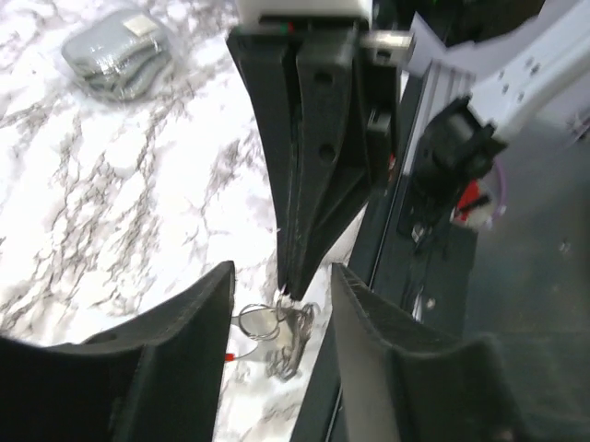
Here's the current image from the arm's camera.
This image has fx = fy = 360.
Determine whether point (15,160) is positioned at a distance of less than 18 centimetres from the camera.
1) No
2) Yes
1

What's the camera's distance to point (367,16)?
1) 46.8 centimetres
2) 7.8 centimetres
3) 25.8 centimetres
4) 14.2 centimetres
4

How far is point (165,288) from where the picture was taken?
1) 65.4 centimetres
2) 40.6 centimetres
2

How far does the camera sit from point (569,260)?
1) 92.7 centimetres
2) 52.3 centimetres
2

Looking from the camera, how much further away is point (539,288) than point (366,15)?
1) 34.9 centimetres
2) 55.7 centimetres
3) 21.9 centimetres
1

